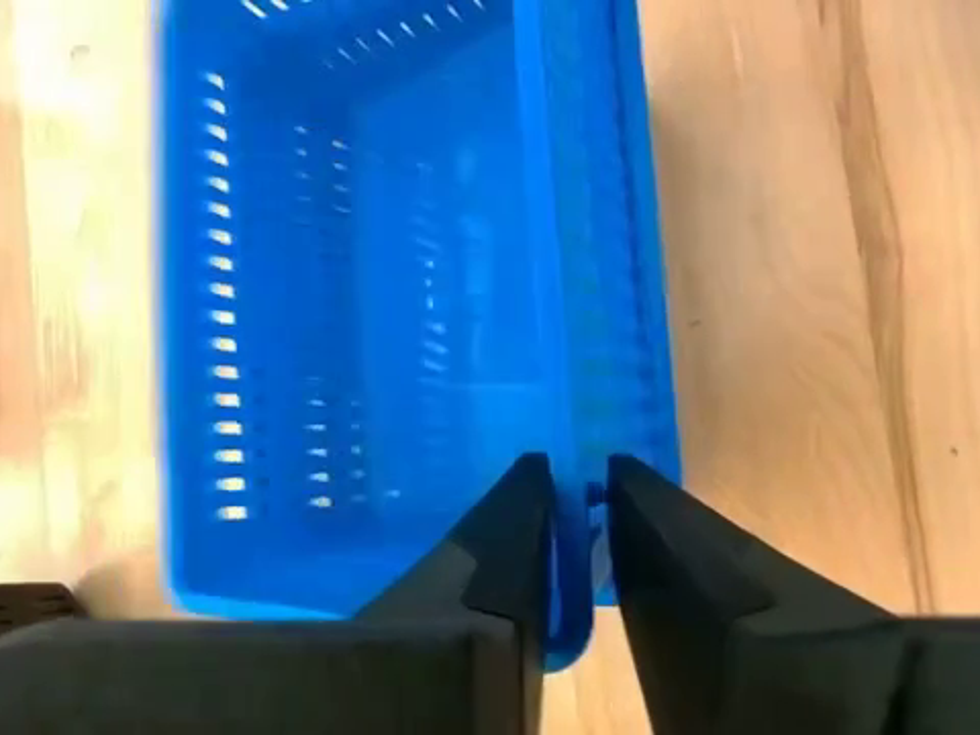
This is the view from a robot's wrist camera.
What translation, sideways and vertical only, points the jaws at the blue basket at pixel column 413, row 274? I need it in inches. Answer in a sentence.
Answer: Move the gripper 1.6 inches to the left and 0.7 inches up.
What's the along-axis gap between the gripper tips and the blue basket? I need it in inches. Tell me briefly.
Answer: 3.6 inches more.
